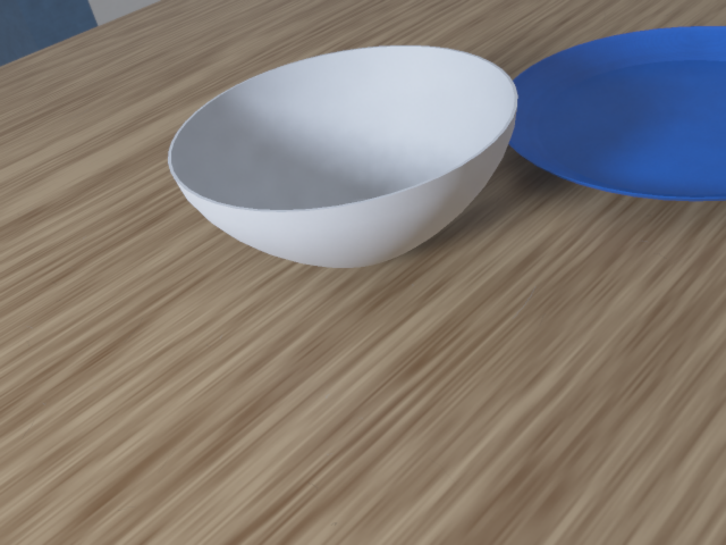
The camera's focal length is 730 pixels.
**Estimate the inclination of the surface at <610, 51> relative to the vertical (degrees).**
61 degrees.

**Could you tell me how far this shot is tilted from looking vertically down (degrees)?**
53 degrees.

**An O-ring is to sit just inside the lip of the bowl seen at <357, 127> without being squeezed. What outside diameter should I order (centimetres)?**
14.1 centimeters.

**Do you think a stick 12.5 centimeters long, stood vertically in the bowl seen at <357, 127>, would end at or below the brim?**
No.

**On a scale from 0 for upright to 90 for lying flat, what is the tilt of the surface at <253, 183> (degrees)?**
44 degrees.

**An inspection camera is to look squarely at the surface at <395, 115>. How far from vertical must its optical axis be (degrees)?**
52 degrees.

